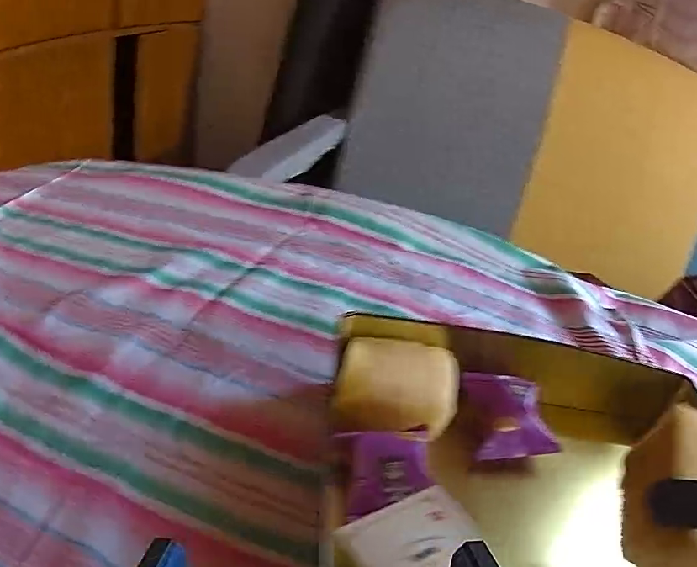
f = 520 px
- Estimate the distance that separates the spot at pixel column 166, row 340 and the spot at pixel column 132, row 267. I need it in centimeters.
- 11.1 centimeters
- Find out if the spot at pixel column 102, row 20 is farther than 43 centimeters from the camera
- yes
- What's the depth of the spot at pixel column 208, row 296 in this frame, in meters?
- 0.395 meters
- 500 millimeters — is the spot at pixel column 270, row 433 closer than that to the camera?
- yes
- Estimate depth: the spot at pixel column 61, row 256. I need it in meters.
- 0.421 meters
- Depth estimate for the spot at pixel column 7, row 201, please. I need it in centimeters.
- 51.5 centimeters
